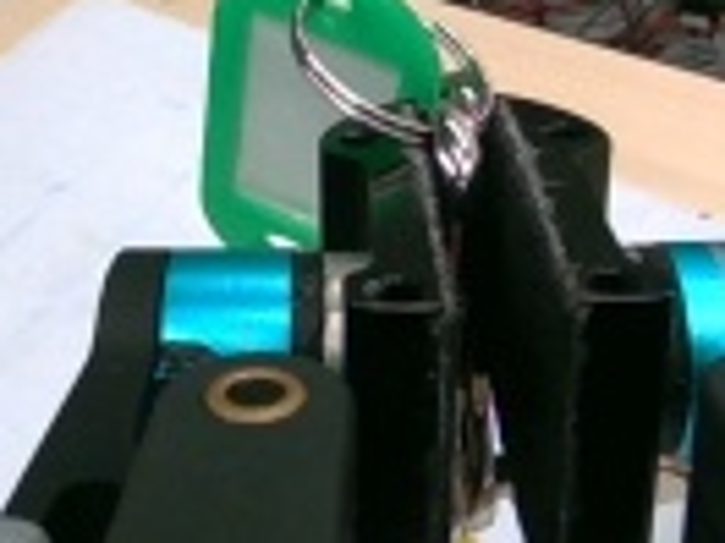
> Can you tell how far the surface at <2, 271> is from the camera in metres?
0.518 metres.
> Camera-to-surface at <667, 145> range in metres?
0.470 metres.
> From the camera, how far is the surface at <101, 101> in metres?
0.587 metres.
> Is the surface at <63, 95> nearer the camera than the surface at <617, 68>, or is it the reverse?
The surface at <617, 68>.
